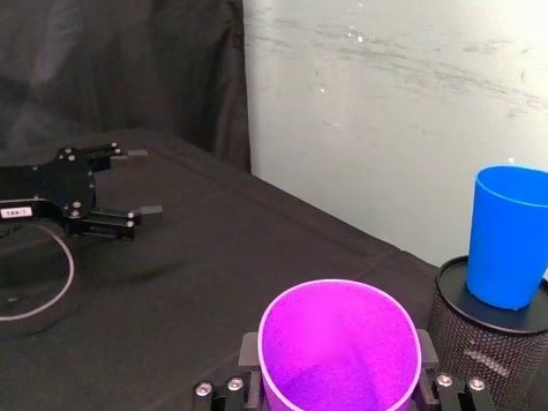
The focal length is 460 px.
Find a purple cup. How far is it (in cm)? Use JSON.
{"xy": [332, 322], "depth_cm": 16.4}
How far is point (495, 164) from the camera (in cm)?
72.6
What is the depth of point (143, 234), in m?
0.54
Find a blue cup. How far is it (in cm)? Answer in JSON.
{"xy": [525, 207], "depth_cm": 26.0}
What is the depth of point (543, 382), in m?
0.36
